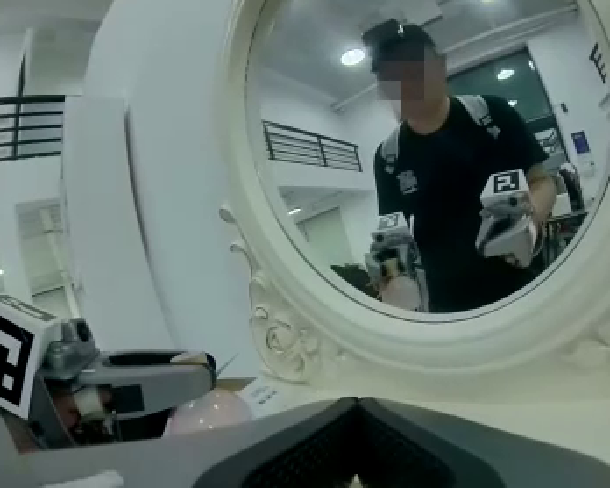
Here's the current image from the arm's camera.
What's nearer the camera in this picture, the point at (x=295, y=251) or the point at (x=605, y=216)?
the point at (x=605, y=216)
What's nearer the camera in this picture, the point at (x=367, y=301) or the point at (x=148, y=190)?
the point at (x=367, y=301)
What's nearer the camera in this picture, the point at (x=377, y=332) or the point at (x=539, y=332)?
the point at (x=539, y=332)
